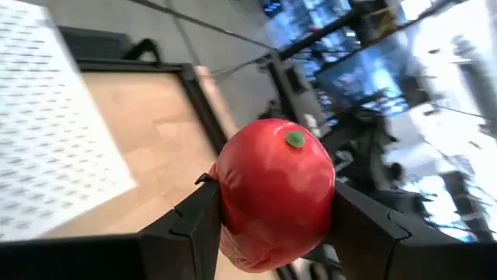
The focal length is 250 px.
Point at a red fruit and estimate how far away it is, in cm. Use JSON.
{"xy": [273, 169], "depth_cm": 8.2}
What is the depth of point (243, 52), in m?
3.84
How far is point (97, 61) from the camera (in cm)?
44.7
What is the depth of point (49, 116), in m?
0.23
